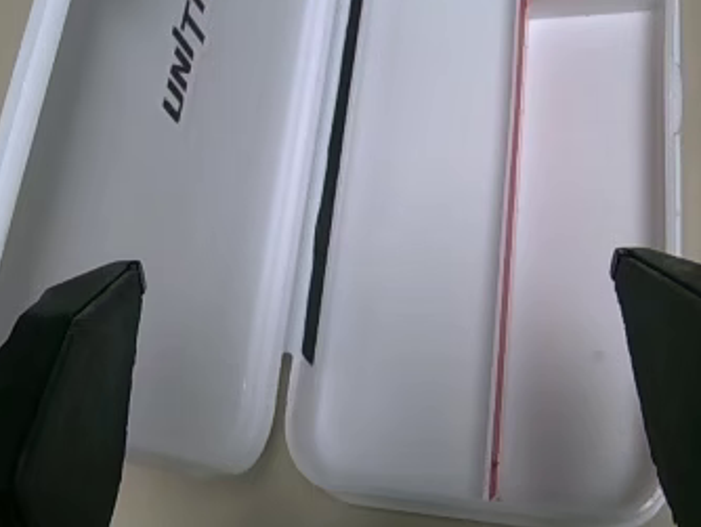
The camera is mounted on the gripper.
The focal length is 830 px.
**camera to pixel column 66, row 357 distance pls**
around 0.094 m

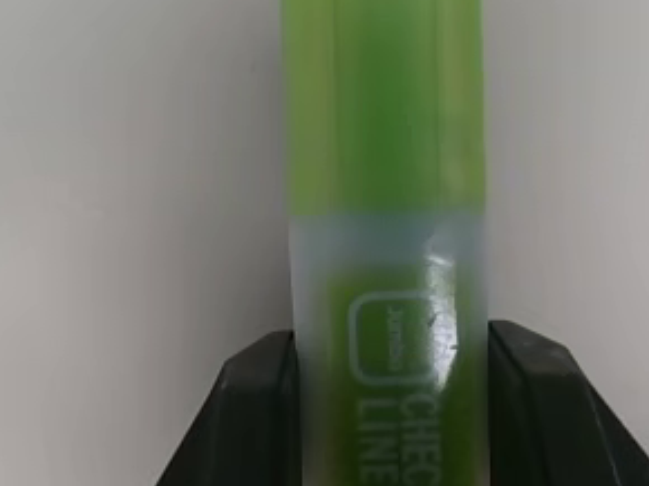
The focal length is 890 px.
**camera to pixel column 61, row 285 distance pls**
around 0.174 m

